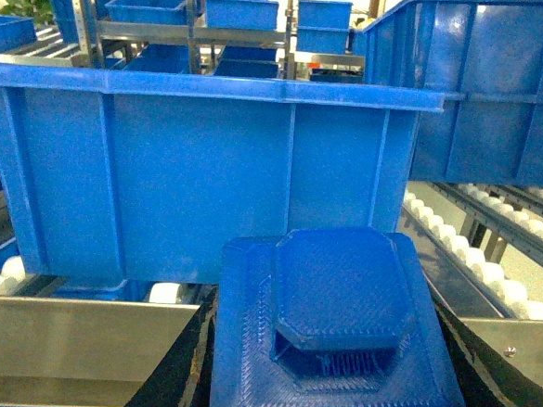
(1) Is the separation between the large blue bin at (198, 170) and the camera under 120mm?
Solution: nope
(2) Which of the two, point (36, 244) or point (261, 384), is further from the camera? Reply in plain English.
Solution: Point (36, 244) is more distant.
(3) If you stretched a string from point (22, 362) straight to the large blue bin at (198, 170), how long would it be? Roughly is fine. Reply in plain English.
Solution: The distance is about 188mm.
(4) How much larger is the depth of point (3, 153) than that of point (495, 402)? Roughly is fine. Reply in plain English.
Solution: Close to 217mm.
(5) Compute the norm of the vector from point (19, 169) to point (36, 244). Roughly is fine. Reply in plain English.
Solution: My estimate is 62mm.
(6) Please report the distance between the lens and point (471, 375). Roughly is fine. Reply in plain English.
Solution: 65mm from the camera.
(7) Point (19, 169) is how far from the camera? Roughly is fine. Reply in plain English.
Solution: Close to 278mm.
